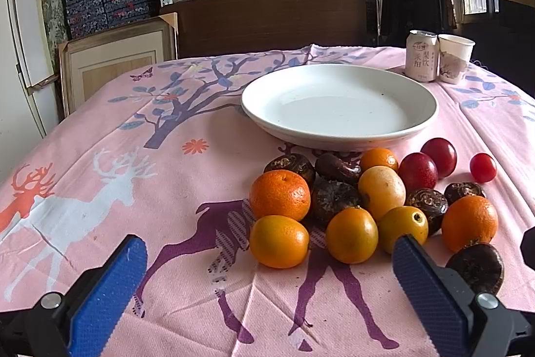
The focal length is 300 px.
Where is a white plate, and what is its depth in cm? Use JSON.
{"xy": [326, 106], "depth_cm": 40.1}
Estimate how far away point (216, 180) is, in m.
0.29
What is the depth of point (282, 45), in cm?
121.0
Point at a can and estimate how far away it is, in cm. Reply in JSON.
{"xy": [420, 43], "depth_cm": 46.1}
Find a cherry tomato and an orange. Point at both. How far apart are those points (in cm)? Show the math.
Cherry tomato: pixel (483, 168), depth ≈ 24.1 cm
Orange: pixel (279, 193), depth ≈ 21.3 cm
Offset across the image ≈ 20.4 cm
Depth offset = 24.1 - 21.3 = 2.8 cm
Total distance = √(offset across the image² + depth offset²) = √(20.4² + 2.8²) = 20.6 cm
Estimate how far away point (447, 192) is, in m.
0.23
